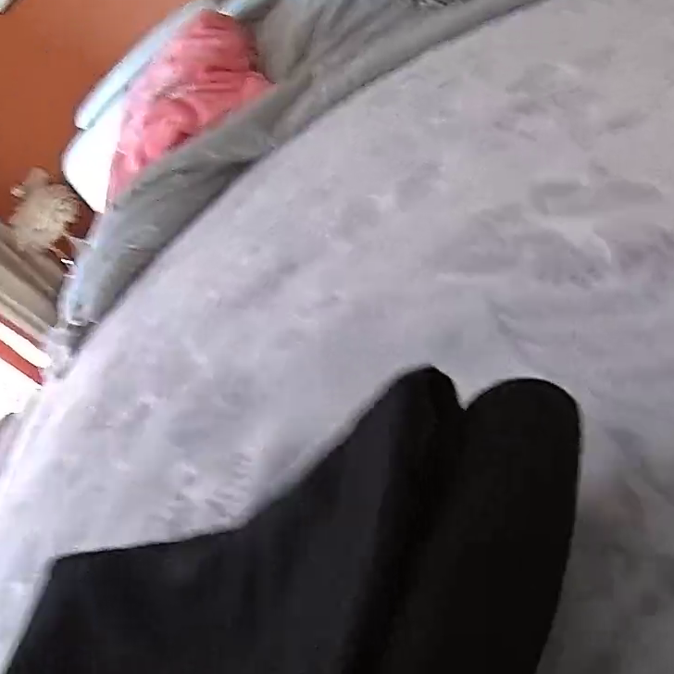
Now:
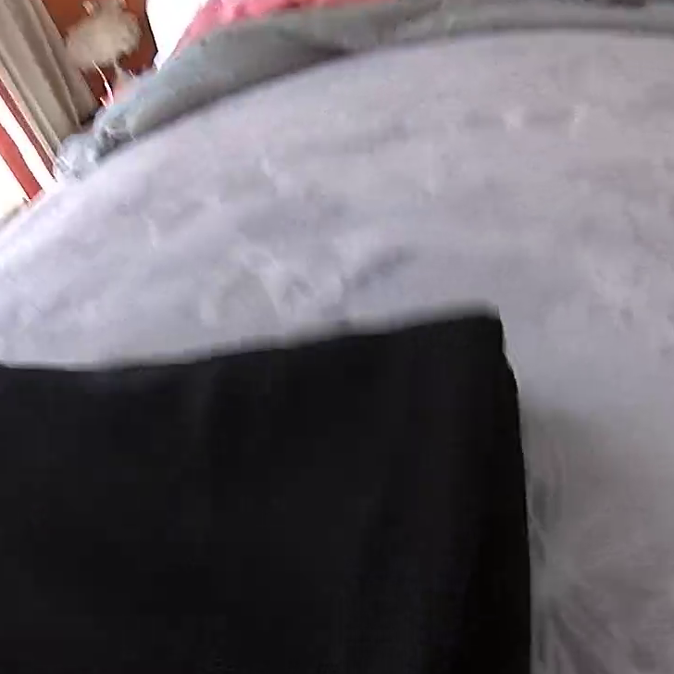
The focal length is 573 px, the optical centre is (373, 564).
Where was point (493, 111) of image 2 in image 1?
[369, 196]
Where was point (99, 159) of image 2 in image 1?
[73, 352]
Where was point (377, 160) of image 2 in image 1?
[271, 311]
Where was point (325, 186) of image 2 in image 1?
[231, 362]
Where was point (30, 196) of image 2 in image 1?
[41, 384]
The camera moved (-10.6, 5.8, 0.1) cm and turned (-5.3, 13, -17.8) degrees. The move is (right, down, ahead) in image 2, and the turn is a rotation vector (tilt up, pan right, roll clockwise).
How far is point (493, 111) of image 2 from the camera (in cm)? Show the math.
Same point in image 1: (369, 196)
Lens distortion: too large to triangulate
Depth ≈ 41.2 cm
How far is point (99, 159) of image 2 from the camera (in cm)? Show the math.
Same point in image 1: (73, 352)
Lens distortion: too large to triangulate
Depth ≈ 74.4 cm
